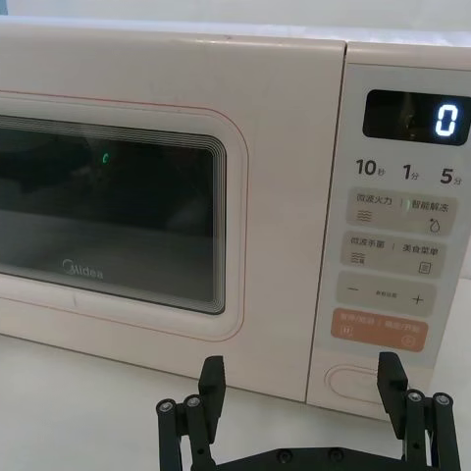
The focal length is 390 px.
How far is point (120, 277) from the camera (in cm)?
29.1
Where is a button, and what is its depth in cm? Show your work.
Pixel: (383, 293)
Edges: (337, 286), (433, 301)
Size in pixels = √((433 − 337)² + (301 − 286)²) = 97 px
Physical size ≈ 6.0 cm
Distance = focal length × physical size ÷ size in pixels = 390 × 6.0 ÷ 97 = 24.1 cm
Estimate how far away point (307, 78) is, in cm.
20.6
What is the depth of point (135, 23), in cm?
52.7
